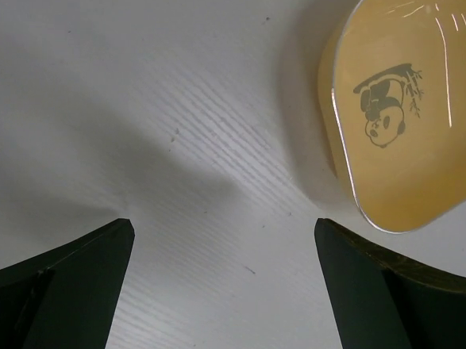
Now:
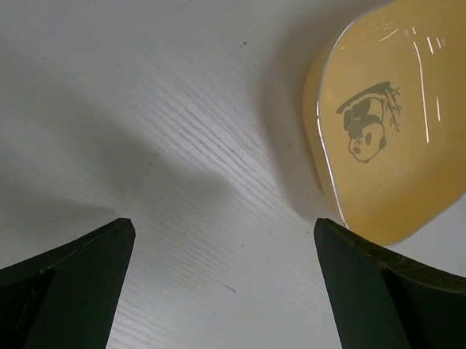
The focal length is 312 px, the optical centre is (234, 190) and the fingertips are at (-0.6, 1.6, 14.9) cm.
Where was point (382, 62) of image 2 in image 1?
[403, 42]
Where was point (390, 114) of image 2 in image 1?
[410, 98]
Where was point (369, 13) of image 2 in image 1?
out of view
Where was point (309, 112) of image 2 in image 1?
[324, 89]
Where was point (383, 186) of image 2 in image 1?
[401, 171]
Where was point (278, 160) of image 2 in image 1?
[291, 142]
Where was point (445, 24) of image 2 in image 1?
out of view
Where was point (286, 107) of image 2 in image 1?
[300, 86]
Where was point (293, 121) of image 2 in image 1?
[308, 101]
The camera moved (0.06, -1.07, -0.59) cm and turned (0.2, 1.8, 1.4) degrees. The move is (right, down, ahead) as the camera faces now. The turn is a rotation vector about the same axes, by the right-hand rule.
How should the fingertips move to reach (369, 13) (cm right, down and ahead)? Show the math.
Same point in image 1: out of view, so can't triangulate
Depth by eye: about 18.2 cm
Right of the camera: about 8.0 cm
Down from the camera: about -10.5 cm
From the fingertips = (right, down, depth) - fingertips = (8.0, -10.5, 18.2) - (-0.6, 1.6, 14.9) = (8.6, -12.1, 3.3) cm
If I closed now, would that point be between the fingertips? no
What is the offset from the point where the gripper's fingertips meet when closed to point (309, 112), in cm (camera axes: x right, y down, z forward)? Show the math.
Same point in image 1: (324, 89)
Lens distortion: small
Corrected for the turn = (324, 89) rotated by (-0.2, -1.8, -1.4) degrees = (311, 89)
Shift in y = 89 - 112 = -23 px
Pixels from centre = 89 - 190 = -101 px
Depth = (focal length * move down - pixels from centre * move ahead) / shift = (312 * (-1.07) - (-101) * (-0.59)) / (-23) = (-333.84 - 59.59) / (-23) = -393.43 / (-23) = 17.1 cm
Right of the camera = (x - centre x) * depth / focal length = (309 - 234) * 17.1 / 312 = 4.1 cm
Down from the camera = (y - centre y) * depth / focal length = (112 - 190) * 17.1 / 312 = -4.3 cm
From the fingertips = (right, down, depth) - fingertips = (4.1, -4.3, 17.1) - (-0.6, 1.6, 14.9) = (4.7, -5.9, 2.2) cm
If I closed now, would that point be between the fingertips? no
